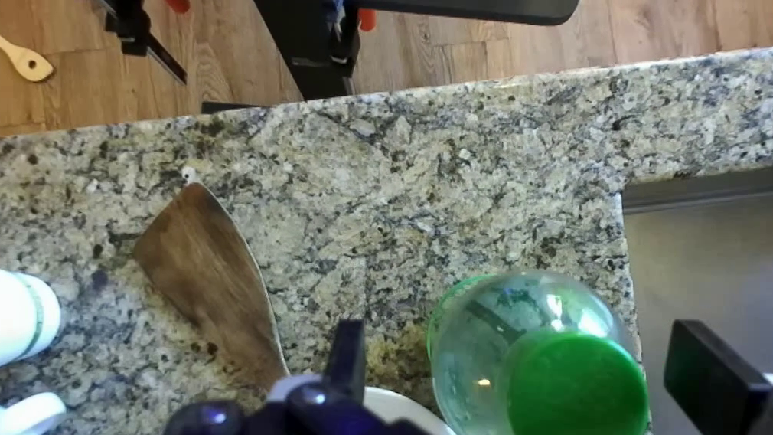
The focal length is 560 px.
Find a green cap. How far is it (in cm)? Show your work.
Position in the image: (576, 397)
Edges: (508, 394), (647, 394)
Span in the image = 647 - 508 = 139 px
Physical span ≈ 3.8 cm
Distance from the camera = focal length * physical span / span in the image = 560 * 3.8 / 139 = 15.3 cm
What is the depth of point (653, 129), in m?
0.424
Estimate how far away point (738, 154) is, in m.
0.425
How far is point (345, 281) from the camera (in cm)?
41.6
